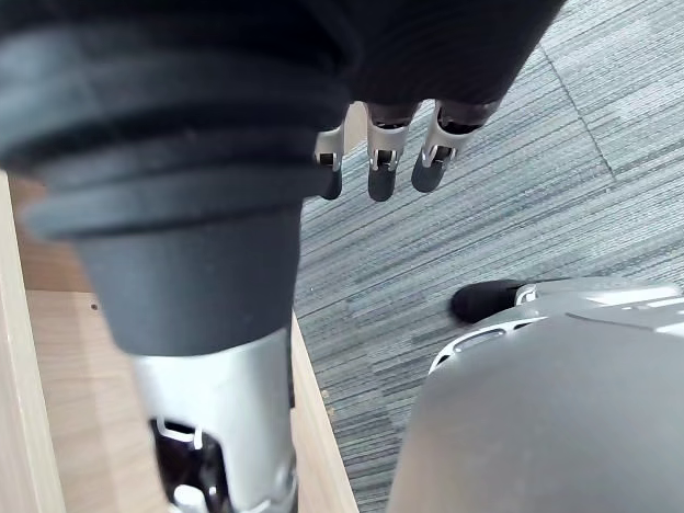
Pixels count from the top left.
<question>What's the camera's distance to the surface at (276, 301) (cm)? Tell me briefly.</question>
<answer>The surface at (276, 301) lies at roughly 6.2cm from the camera.</answer>
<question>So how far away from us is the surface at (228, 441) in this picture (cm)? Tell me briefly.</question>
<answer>The camera sees the surface at (228, 441) at a depth of 5.8cm.</answer>
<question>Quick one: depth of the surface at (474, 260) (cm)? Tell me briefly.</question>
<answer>The surface at (474, 260) sits 58.5cm from the camera.</answer>
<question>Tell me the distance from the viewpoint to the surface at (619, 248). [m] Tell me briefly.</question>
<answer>The surface at (619, 248) sits 0.516m from the camera.</answer>
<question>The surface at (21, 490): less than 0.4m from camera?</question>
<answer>yes</answer>
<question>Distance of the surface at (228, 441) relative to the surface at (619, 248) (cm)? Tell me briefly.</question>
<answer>Taking depth into account, the surface at (619, 248) and the surface at (228, 441) are 64.2cm apart.</answer>
